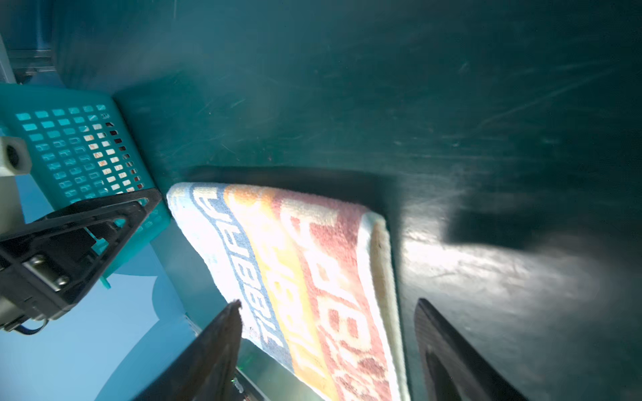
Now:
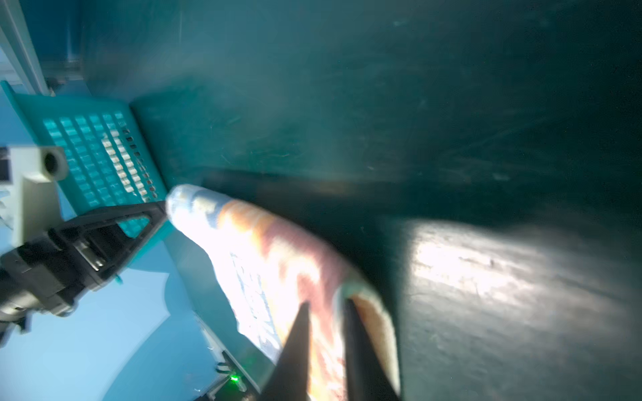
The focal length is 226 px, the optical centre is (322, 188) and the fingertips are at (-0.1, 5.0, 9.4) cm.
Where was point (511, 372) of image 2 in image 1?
[547, 347]
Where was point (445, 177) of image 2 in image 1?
[485, 146]
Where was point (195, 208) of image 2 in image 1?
[196, 198]
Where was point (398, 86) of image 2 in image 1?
[436, 49]
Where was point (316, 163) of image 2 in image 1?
[334, 143]
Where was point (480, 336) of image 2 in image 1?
[514, 314]
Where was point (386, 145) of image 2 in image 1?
[418, 116]
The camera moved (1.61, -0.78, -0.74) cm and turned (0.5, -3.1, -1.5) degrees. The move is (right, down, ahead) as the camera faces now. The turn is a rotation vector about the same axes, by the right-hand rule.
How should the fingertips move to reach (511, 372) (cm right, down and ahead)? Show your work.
In image 1: (547, 347)
Lens distortion: small
Without the rotation = (547, 347) rotated by (-0.5, 3.1, 1.5) degrees = (570, 366)
Parallax in x = 570 − 511 = 59 px
Pixels from centre = 570 − 322 = 248 px
Depth = (focal length × move right − pixels from centre × move ahead) ÷ parallax = (226 × 1.61 − 248 × (-0.74)) ÷ 59 = (363.86 − (-183.52)) ÷ 59 = 547.38 ÷ 59 = 9.3 cm
Right of the camera ≈ 7.8 cm
Down from the camera ≈ 7.1 cm
Offset = (right, down, depth) − fingertips = (7.8, 7.1, 9.3) − (-0.1, 5.0, 9.4) = (7.9, 2.1, -0.1) cm
Between the fingers? no
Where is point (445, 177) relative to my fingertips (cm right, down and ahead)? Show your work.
In image 1: (485, 146)
Lens distortion: small
Without the rotation = (485, 146) rotated by (-0.5, 3.1, 1.5) degrees = (505, 151)
Parallax in x = 505 − 445 = 60 px
Pixels from centre = 505 − 322 = 183 px
Depth = (focal length × move right − pixels from centre × move ahead) ÷ parallax = (226 × 1.61 − 183 × (-0.74)) ÷ 60 = (363.86 − (-135.42)) ÷ 60 = 499.28 ÷ 60 = 8.3 cm
Right of the camera = (x − centre x) × depth ÷ focal length = (445 − 322) × 8.3 ÷ 226 = 4.5 cm
Down from the camera = (y − centre y) × depth ÷ focal length = (177 − 188) × 8.3 ÷ 226 = -0.4 cm
Offset = (right, down, depth) − fingertips = (4.5, -0.4, 8.3) − (-0.1, 5.0, 9.4) = (4.6, -5.4, -1.1) cm
Between the fingers? no
